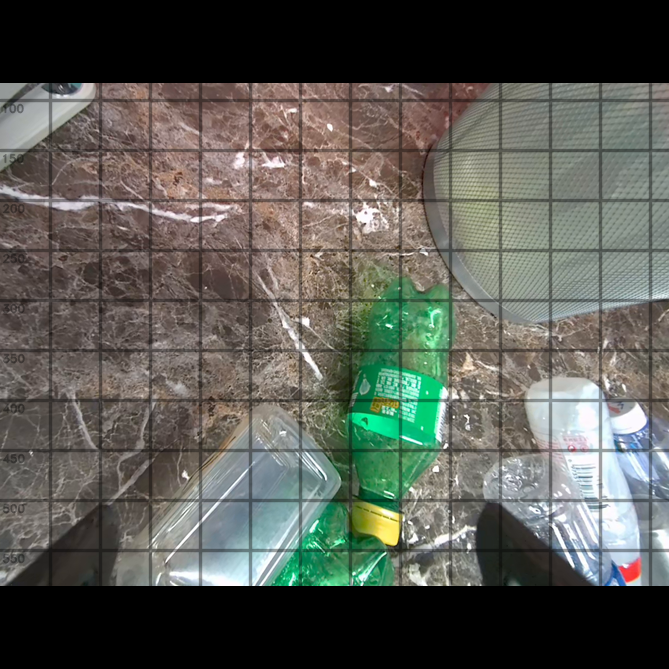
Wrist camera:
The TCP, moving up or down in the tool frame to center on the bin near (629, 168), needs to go 0.063m up.
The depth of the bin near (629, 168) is 0.211m.
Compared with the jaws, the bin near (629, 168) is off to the right.
